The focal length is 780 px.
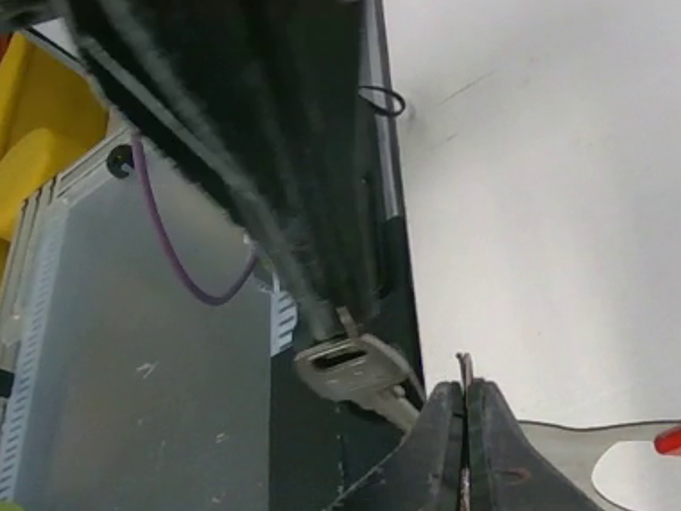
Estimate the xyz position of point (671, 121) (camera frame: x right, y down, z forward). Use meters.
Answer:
(0.200, -0.082, 0.448)

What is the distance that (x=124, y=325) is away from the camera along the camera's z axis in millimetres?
773

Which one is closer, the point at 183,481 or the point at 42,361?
the point at 183,481

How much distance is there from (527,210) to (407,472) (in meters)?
0.418

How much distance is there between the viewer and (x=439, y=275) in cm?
52.1

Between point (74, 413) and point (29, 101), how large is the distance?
2297 millimetres

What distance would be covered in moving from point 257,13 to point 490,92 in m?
0.468

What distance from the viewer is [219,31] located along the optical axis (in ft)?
0.421

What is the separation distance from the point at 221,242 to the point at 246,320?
0.105m

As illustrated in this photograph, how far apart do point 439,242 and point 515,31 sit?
182 mm

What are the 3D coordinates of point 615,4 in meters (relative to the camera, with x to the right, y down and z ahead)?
(0.192, -0.176, 0.528)

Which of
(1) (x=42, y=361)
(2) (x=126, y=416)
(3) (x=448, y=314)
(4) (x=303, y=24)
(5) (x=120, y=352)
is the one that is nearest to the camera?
(4) (x=303, y=24)

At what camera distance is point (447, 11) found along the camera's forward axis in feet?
2.148

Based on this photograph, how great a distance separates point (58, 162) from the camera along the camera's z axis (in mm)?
2473

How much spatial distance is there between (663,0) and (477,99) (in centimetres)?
14.8

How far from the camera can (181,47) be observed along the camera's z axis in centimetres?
12.8

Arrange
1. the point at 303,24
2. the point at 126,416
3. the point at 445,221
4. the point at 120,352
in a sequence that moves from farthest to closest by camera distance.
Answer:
the point at 120,352 > the point at 126,416 > the point at 445,221 > the point at 303,24

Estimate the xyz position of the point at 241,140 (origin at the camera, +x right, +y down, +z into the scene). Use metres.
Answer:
(-0.016, -0.020, 0.141)

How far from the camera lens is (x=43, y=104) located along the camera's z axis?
284.4 cm

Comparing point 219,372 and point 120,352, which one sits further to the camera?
point 120,352

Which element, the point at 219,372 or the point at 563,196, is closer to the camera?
the point at 563,196

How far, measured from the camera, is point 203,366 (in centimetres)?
65.6

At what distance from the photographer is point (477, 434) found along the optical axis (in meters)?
0.110
